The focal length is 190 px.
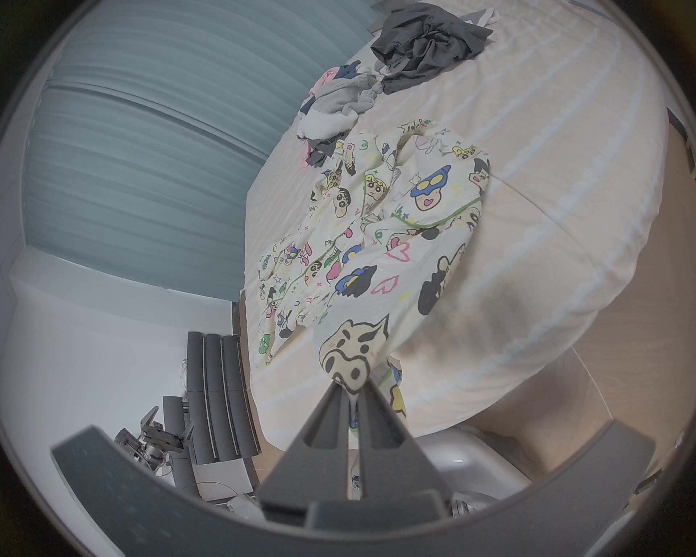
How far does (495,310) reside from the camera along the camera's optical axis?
15.2 cm

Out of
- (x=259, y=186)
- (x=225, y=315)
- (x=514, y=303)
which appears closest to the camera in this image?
(x=514, y=303)

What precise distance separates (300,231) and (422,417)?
1.284 ft

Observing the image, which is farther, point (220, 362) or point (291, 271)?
point (220, 362)

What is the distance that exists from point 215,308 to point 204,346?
0.530 m

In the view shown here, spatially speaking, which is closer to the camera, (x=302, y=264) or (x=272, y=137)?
(x=302, y=264)

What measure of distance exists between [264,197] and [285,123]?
2.704ft

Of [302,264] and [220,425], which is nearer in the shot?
[302,264]

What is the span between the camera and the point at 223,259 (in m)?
1.727

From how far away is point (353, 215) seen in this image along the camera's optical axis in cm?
29.7

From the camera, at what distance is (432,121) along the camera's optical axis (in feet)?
0.748

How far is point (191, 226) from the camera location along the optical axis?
1332 millimetres

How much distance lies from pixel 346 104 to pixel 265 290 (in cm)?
53.3

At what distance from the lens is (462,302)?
0.575 ft

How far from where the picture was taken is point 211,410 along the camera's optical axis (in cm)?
115.7

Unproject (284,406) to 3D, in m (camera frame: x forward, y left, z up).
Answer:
(0.332, 0.132, -0.266)

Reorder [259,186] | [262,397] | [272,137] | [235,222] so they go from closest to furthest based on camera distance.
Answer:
[262,397], [259,186], [272,137], [235,222]

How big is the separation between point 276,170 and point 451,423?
3.500ft

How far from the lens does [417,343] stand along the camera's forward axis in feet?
0.639

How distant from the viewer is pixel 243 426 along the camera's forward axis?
1.225m

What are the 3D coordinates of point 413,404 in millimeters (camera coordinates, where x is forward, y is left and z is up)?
(180, -74, -142)

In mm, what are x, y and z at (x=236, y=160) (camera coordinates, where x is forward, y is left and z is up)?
(1155, 847, 899)

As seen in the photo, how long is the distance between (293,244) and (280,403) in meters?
0.348
